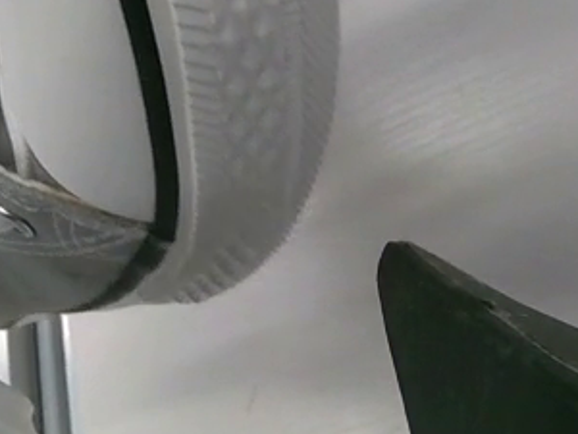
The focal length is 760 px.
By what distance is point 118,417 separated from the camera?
1.157ft

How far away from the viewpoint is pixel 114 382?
0.360 m

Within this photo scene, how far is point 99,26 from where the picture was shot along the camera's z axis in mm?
105

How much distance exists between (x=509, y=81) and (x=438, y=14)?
0.048 metres

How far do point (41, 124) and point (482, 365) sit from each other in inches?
3.06

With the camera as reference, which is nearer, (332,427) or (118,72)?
(118,72)

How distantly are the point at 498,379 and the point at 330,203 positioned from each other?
0.238 metres

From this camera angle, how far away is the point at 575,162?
0.991 feet

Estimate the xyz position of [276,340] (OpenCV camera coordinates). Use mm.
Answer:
(-6, 52, 331)

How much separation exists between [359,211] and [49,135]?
22.2 centimetres

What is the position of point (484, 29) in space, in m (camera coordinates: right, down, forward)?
(0.083, -0.081, 0.334)

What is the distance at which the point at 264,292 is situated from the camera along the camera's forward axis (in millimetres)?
340

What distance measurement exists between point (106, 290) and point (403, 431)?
0.186m

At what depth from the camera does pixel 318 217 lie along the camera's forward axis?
0.341m

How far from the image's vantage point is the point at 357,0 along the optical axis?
0.368 m

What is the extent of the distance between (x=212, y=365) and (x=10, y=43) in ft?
0.776

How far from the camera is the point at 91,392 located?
36.4cm

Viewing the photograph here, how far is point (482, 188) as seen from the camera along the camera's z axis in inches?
12.36

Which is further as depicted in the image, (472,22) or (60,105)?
(472,22)

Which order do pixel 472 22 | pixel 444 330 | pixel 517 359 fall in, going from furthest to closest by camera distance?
1. pixel 472 22
2. pixel 444 330
3. pixel 517 359

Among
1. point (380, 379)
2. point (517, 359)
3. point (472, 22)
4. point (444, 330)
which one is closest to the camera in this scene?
point (517, 359)

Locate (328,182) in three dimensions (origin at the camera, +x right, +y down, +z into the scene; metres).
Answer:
(0.017, -0.016, 0.344)

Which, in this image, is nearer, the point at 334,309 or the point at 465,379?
the point at 465,379
